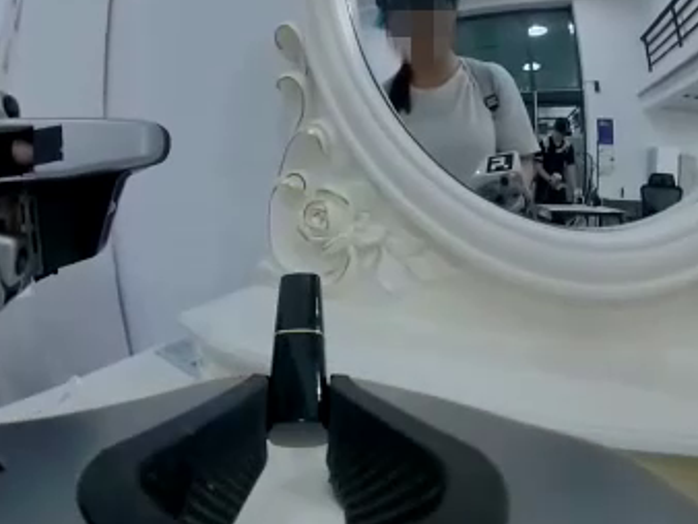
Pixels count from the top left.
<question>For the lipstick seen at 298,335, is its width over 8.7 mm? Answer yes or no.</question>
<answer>yes</answer>
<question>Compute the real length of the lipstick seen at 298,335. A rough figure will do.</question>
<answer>approx. 67 mm</answer>
